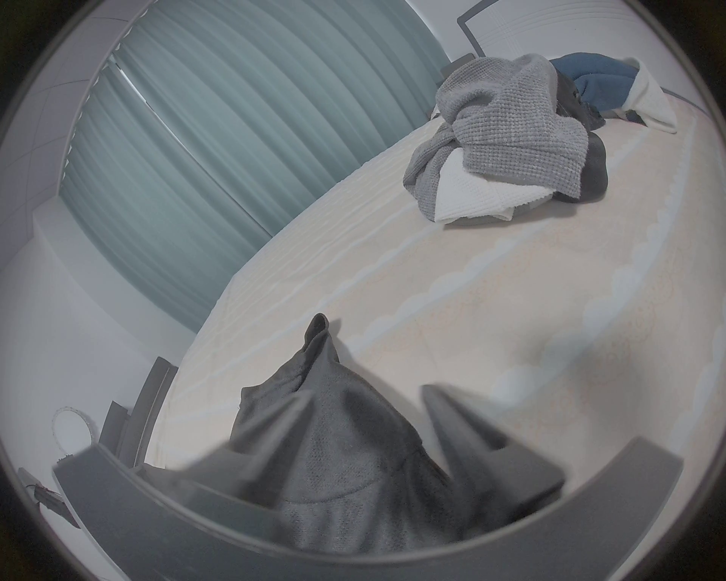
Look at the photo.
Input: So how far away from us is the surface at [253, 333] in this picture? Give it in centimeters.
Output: 29.5 cm.
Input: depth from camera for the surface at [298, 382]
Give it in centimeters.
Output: 10.8 cm.
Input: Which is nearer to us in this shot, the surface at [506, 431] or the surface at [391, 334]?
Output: The surface at [506, 431].
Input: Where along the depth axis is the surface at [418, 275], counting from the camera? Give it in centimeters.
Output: 15.4 cm.
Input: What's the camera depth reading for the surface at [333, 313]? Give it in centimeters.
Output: 19.0 cm.
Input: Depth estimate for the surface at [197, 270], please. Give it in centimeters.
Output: 143.8 cm.
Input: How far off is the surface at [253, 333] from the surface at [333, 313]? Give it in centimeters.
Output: 19.1 cm.
